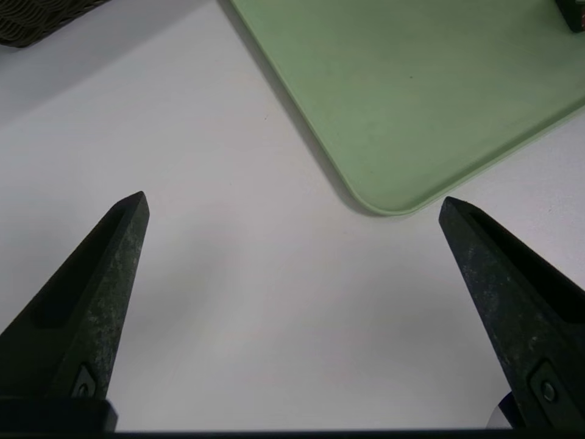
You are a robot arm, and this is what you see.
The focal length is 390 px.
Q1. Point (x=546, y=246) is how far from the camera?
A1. 29.6 cm

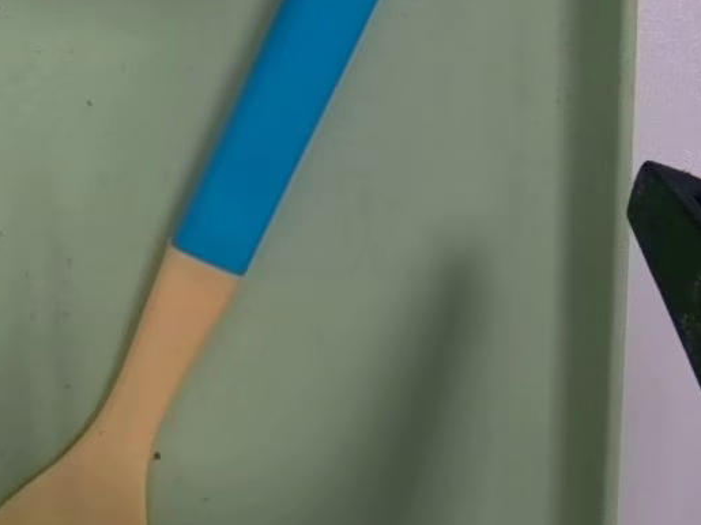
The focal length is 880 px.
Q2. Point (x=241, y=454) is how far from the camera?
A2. 17.0 cm

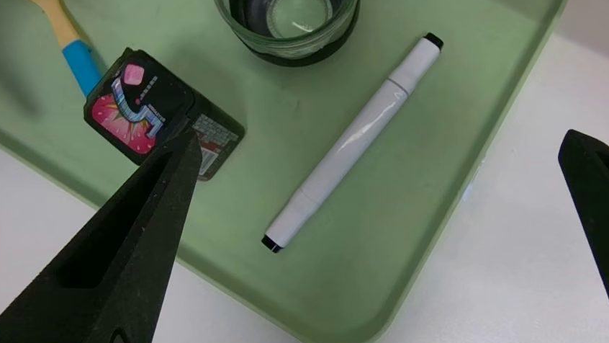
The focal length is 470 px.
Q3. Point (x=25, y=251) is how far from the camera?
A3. 30.1 cm

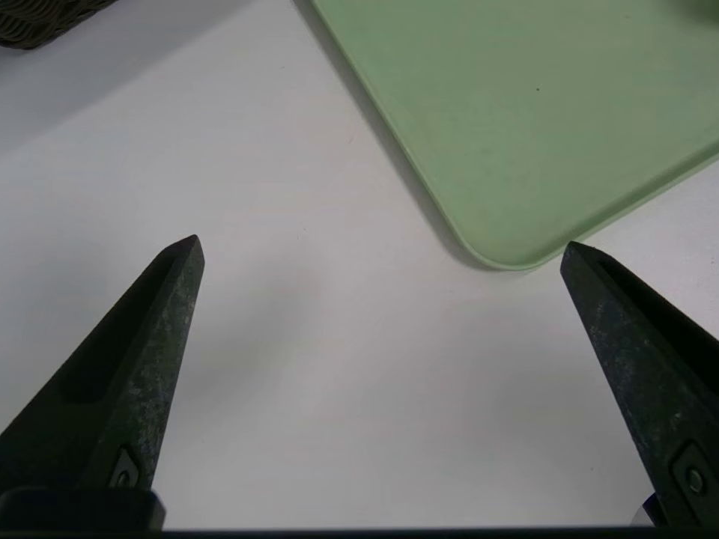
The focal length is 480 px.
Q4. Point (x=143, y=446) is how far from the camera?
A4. 8.4 cm

